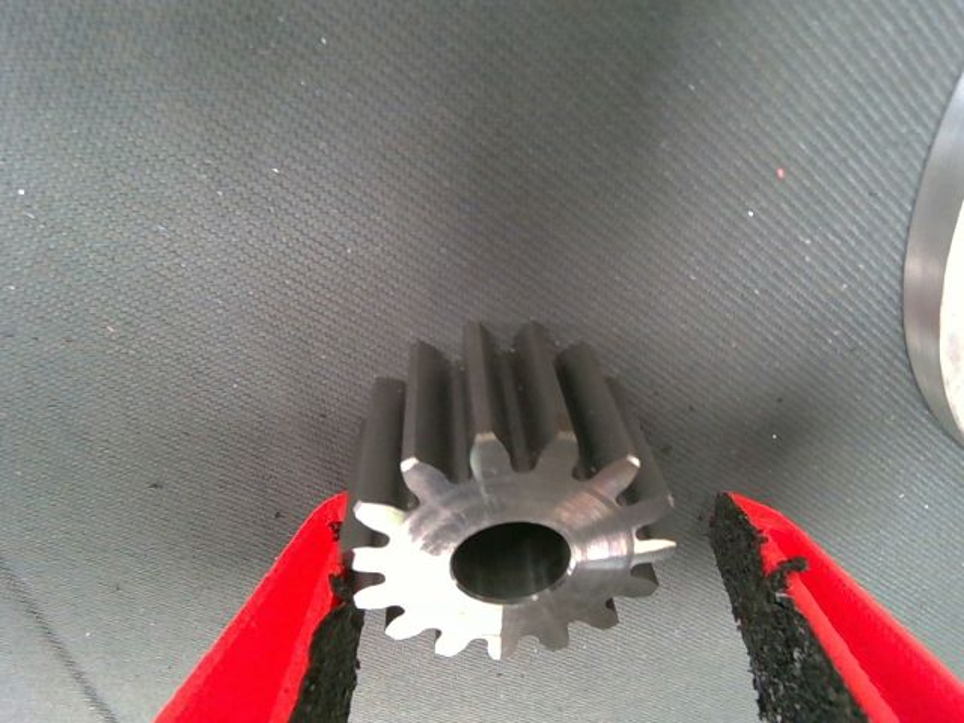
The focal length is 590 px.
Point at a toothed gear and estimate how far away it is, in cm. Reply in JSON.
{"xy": [506, 490], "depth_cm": 6.9}
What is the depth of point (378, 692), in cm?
13.1
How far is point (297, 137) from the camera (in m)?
0.067
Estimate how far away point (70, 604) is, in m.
0.107
